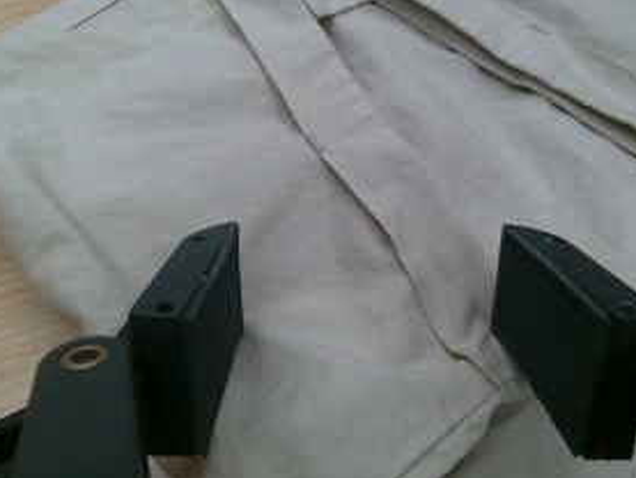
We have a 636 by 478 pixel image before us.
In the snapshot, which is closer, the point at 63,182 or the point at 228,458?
the point at 228,458

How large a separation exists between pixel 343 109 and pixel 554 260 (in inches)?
2.48

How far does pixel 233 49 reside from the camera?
13.5cm

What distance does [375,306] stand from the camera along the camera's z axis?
0.313 feet

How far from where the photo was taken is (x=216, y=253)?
8.4 centimetres

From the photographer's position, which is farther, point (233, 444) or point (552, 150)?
point (552, 150)

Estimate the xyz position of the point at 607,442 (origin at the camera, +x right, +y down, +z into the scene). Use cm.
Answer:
(3.9, 2.7, 6.5)

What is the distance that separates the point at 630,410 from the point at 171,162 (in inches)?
3.73

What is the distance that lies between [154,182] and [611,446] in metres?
0.09

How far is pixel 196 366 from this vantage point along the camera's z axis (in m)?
0.07

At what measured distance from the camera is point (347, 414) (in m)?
0.08

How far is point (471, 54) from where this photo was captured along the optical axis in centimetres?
13.6

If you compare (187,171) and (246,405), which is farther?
(187,171)

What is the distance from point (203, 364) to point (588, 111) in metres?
0.11

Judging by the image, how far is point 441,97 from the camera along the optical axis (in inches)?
4.95

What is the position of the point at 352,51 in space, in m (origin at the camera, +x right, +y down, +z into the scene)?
(0.009, -0.051, 0.136)

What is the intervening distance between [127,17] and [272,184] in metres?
0.08

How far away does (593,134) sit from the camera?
0.391 ft

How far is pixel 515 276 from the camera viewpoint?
0.280 feet

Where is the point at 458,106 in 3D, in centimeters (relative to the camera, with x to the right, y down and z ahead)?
(3.5, -3.3, 12.4)

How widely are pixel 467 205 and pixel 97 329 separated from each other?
77mm
